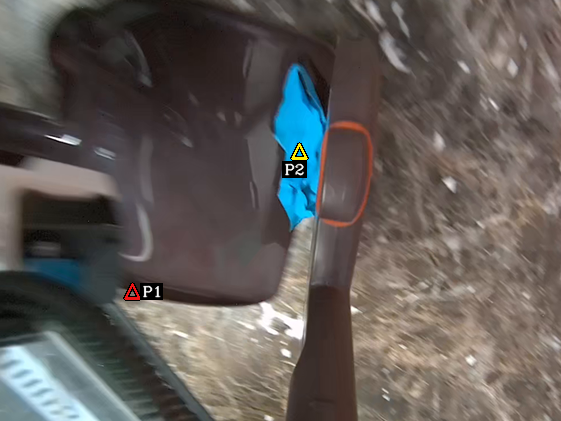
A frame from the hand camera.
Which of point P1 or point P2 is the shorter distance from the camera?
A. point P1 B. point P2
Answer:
B.
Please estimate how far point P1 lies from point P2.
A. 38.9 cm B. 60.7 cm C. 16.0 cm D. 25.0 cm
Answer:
C.
